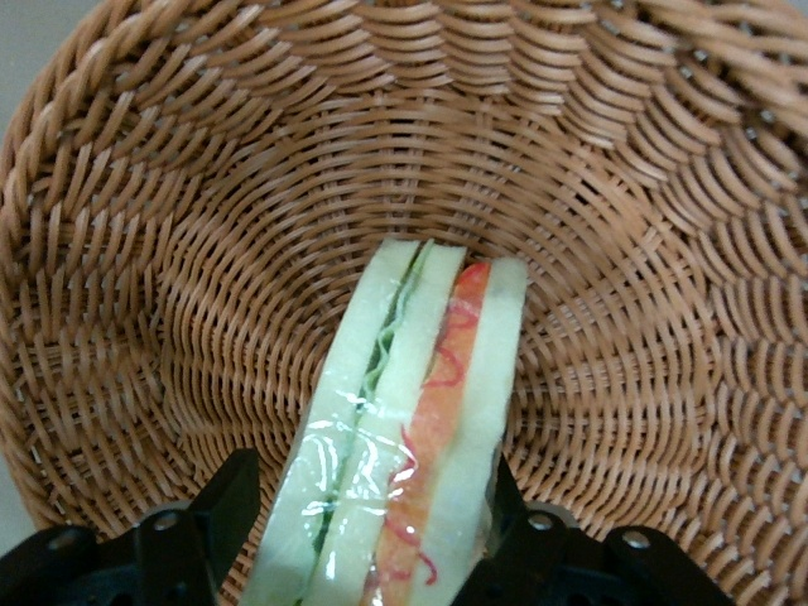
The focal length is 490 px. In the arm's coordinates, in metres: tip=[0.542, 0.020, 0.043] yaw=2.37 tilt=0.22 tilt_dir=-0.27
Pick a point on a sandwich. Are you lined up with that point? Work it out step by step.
Sandwich: pixel (404, 431)
Going straight down, the gripper lands at: (371, 466)
Offset right in the image ≈ 0.017 m
Offset up in the image ≈ 0.029 m
Image right, in the arm's axes = (cos(yaw), sin(yaw)) = (cos(2.37), sin(2.37)) = (-0.717, 0.697)
Image up, in the arm's axes = (-sin(yaw), cos(yaw)) = (-0.697, -0.717)
Move = offset right × image right + offset up × image up = 0.017 × (-0.717, 0.697) + 0.029 × (-0.697, -0.717) = (-0.032, -0.009) m
Target = tip + move = (0.542, 0.020) + (-0.032, -0.009) = (0.510, 0.011) m
Distance to move = √((-0.032)² + (-0.009)²) = 0.033 m
Lined up (within 0.02 m)? 0.033 ≥ 0.02, so no
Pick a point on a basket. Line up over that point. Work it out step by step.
Basket: pixel (191, 253)
Going straight down, the gripper lands at: (371, 466)
Offset right in the image ≈ -0.077 m
Offset up in the image ≈ 0.066 m
Image right, in the arm's axes = (cos(yaw), sin(yaw)) = (cos(2.37), sin(2.37)) = (-0.717, 0.697)
Image up, in the arm's axes = (-sin(yaw), cos(yaw)) = (-0.697, -0.717)
Move = offset right × image right + offset up × image up = -0.077 × (-0.717, 0.697) + 0.066 × (-0.697, -0.717) = (0.009, -0.101) m
Target = tip + move = (0.542, 0.020) + (0.009, -0.101) = (0.551, -0.081) m
Distance to move = √(0.009² + (-0.101)²) = 0.101 m
Lined up before moving (within 0.02 m)? 0.101 ≥ 0.02, so no
